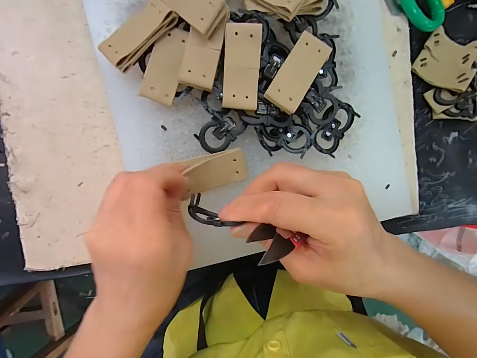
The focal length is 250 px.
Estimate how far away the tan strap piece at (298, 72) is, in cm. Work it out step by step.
Endpoints: (318, 38), (276, 106)
Real span ≈ 6.4 cm
Apparent span = √((318 − 276)² + (106 − 38)²) = 80 px
Distance = focal length × real span ÷ apparent span = 250 × 6.4 ÷ 80 = 20.0 cm
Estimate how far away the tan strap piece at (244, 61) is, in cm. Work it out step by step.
Endpoints: (244, 23), (238, 109)
Real span ≈ 6.7 cm
Apparent span = √((244 − 238)² + (109 − 23)²) = 86 px
Distance = focal length × real span ÷ apparent span = 250 × 6.7 ÷ 86 = 19.5 cm
